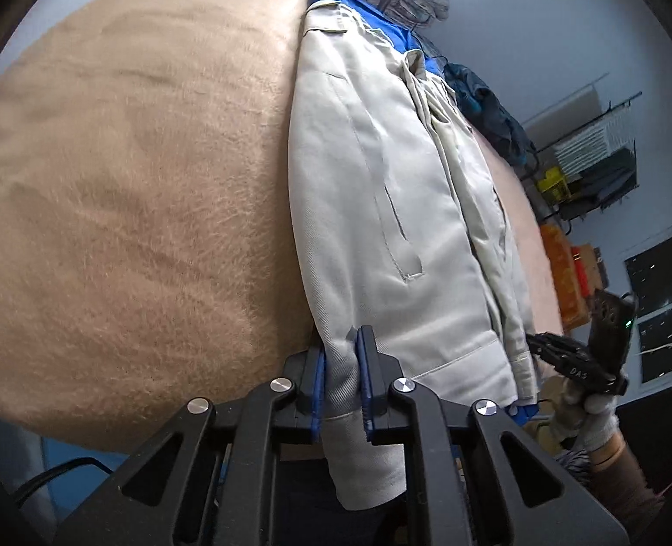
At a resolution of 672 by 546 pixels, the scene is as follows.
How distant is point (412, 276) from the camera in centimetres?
15.3

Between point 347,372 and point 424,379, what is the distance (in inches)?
2.47

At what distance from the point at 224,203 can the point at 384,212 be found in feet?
0.304

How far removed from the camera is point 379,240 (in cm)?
14.7

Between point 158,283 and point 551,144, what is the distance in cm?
243.3

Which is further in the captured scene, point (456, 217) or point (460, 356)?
point (456, 217)

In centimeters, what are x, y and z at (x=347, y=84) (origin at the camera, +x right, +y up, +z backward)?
(0.9, 15.0, -17.8)

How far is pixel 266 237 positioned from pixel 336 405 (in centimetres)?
8.1

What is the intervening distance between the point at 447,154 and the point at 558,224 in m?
3.285

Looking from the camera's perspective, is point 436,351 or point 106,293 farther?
point 436,351

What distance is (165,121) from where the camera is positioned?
10.5cm

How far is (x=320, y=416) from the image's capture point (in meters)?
0.073

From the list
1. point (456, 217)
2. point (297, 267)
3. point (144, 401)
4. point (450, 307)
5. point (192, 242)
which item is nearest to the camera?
point (144, 401)

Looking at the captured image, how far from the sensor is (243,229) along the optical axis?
118 millimetres

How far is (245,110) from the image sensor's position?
139mm

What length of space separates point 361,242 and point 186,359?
9.8 centimetres

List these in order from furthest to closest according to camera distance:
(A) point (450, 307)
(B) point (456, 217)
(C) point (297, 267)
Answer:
1. (B) point (456, 217)
2. (A) point (450, 307)
3. (C) point (297, 267)

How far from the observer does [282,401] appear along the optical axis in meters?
0.073

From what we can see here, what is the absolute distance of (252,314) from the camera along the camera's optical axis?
0.361 feet

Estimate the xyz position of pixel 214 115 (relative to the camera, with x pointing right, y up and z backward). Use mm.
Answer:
(-70, 90, -125)

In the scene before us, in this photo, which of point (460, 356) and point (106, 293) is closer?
point (106, 293)

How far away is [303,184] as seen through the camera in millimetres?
126

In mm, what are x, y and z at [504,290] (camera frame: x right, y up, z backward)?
(156, -17, -216)
